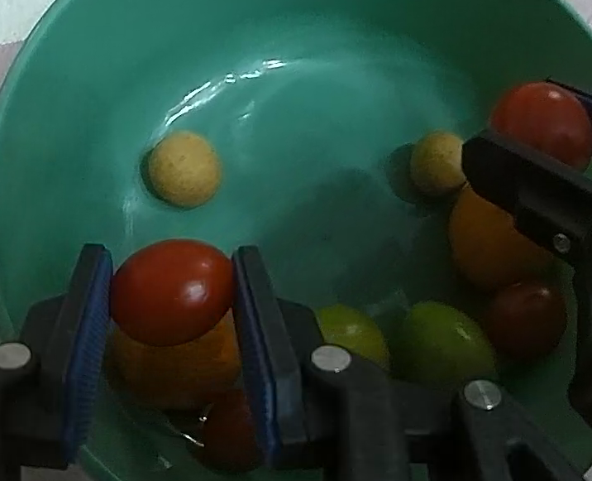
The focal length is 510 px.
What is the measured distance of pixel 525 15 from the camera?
0.167 metres

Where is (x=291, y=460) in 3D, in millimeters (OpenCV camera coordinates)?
(1, 35, 77)

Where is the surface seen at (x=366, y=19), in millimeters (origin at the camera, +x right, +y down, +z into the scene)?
(34, -93, 204)

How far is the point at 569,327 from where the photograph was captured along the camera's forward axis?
0.163 m

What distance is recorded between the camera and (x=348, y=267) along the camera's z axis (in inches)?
7.69

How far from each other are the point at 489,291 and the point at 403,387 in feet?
0.363

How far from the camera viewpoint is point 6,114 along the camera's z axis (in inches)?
4.32

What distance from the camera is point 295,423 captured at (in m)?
0.078

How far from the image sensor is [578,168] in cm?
12.4

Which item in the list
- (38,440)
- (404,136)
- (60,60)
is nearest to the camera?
(38,440)

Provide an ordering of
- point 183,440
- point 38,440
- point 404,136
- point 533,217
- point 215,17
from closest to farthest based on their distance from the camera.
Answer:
point 38,440 < point 533,217 < point 183,440 < point 215,17 < point 404,136

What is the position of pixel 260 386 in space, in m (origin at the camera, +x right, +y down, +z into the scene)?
(-0.005, 0.025, 0.085)

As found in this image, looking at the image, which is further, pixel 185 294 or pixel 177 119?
pixel 177 119

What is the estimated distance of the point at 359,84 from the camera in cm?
21.5

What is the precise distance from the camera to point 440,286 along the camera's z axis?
0.196m

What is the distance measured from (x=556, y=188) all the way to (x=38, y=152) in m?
0.135

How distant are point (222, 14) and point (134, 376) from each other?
0.134 m

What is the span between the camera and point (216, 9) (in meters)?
0.175

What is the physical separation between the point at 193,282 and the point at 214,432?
0.060m

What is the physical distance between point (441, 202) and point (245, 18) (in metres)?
0.110

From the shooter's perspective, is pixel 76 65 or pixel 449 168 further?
pixel 449 168

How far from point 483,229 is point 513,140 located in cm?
6.2

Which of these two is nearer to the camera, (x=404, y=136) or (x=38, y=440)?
(x=38, y=440)
